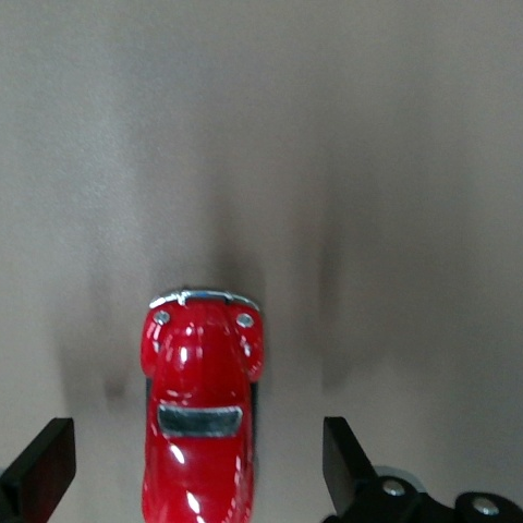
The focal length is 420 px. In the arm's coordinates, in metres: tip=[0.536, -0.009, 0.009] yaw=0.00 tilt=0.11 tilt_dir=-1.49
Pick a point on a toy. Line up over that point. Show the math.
Toy: pixel (203, 353)
Spot straight below the gripper: (200, 425)
Error right in the image ≈ 0.003 m
Error up in the image ≈ 0.036 m
Image right, in the arm's axes = (cos(yaw), sin(yaw)) = (cos(0.00), sin(0.00)) = (1.000, 0.000)
Image up, in the arm's axes = (-sin(yaw), cos(yaw)) = (0.000, 1.000)
Move = error right × image right + error up × image up = 0.003 × (1.000, 0.000) + 0.036 × (0.000, 1.000) = (0.003, 0.036) m
New position = tip + move = (0.536, -0.009) + (0.003, 0.036) = (0.539, 0.027) m
Distance to move = √(0.003² + 0.036²) = 0.036 m
Lined up already (within 0.02 m)? 0.036 ≥ 0.02, so no
